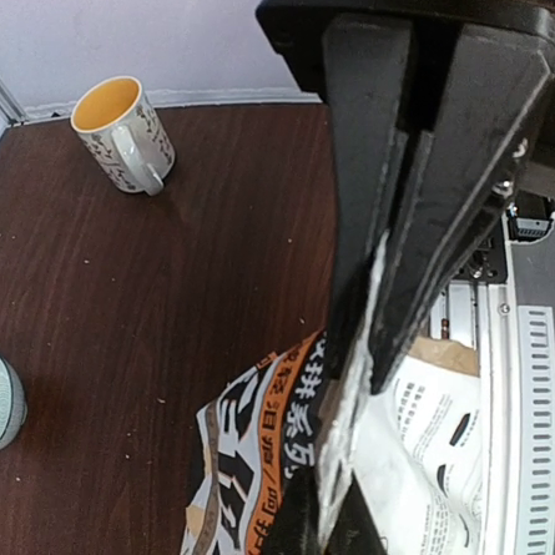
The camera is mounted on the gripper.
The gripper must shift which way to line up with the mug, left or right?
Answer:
left
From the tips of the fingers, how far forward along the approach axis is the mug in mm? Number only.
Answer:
370
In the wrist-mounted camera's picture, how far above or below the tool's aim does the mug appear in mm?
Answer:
33 up
